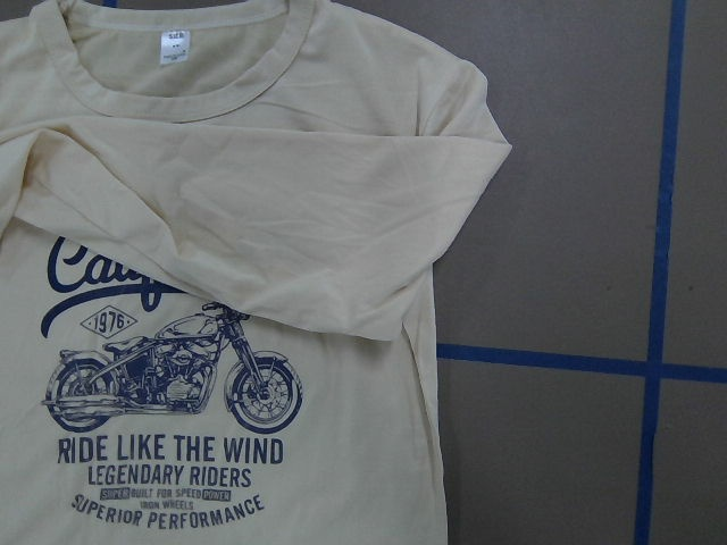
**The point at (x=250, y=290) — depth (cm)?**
34.3 cm.

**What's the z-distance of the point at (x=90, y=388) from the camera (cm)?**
35.8 cm.

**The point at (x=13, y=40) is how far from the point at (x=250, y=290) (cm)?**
25.3 cm.

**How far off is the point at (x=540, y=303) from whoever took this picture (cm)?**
35.8 cm.

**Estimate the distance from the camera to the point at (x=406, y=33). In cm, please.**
36.7 cm.

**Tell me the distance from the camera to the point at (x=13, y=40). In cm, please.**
37.4 cm.

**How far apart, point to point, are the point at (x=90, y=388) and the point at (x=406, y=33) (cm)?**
32.8 cm.

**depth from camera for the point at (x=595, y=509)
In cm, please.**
35.0 cm.

